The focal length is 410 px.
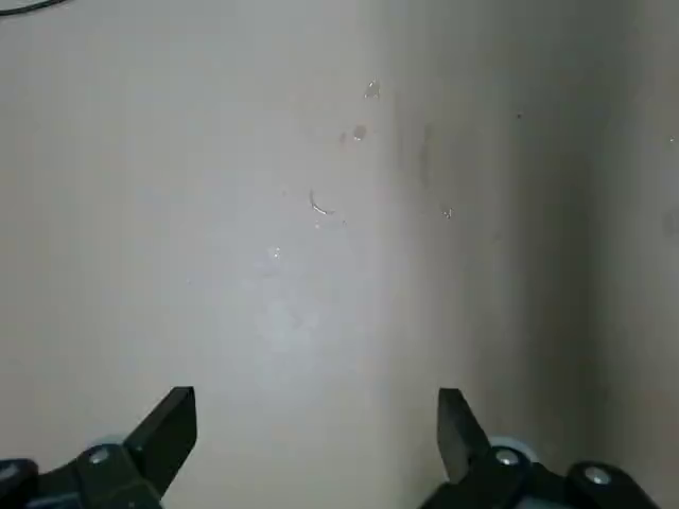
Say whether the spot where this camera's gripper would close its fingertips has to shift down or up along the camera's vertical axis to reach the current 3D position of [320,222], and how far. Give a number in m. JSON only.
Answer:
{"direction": "up", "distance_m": 0.100}

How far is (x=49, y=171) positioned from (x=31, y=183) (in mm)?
32

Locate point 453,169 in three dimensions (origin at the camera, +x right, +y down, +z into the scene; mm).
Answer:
(139, -113, 509)

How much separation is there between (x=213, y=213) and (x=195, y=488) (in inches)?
16.83

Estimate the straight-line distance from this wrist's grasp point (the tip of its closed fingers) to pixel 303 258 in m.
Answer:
0.395

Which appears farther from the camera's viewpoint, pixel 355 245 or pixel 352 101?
pixel 355 245

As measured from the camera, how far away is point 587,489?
0.282 feet

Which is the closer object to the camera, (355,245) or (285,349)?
(355,245)

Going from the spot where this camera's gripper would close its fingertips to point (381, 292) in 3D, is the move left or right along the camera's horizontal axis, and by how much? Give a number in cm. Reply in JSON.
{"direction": "right", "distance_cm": 6.1}

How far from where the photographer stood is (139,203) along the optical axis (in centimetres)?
54.3

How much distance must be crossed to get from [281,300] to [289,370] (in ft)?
0.339

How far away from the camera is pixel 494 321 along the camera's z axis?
0.547m

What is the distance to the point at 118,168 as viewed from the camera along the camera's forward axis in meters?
0.535

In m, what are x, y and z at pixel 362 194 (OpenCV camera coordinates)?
(0.027, -0.083, 0.523)

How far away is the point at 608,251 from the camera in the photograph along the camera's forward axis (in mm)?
518

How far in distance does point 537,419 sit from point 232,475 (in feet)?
1.490

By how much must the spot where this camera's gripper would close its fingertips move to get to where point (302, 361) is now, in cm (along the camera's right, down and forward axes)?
(-4.5, 9.0, 42.0)

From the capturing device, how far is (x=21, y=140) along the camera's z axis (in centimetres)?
53.3

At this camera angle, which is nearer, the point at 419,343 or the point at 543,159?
the point at 543,159

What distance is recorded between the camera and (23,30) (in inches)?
19.97

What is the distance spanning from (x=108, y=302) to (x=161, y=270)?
9.4cm

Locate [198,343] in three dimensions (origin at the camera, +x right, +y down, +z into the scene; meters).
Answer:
(-0.201, 0.117, 0.579)

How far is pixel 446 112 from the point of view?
0.496 meters

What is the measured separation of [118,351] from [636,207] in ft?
2.359

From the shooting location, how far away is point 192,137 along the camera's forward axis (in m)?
0.522
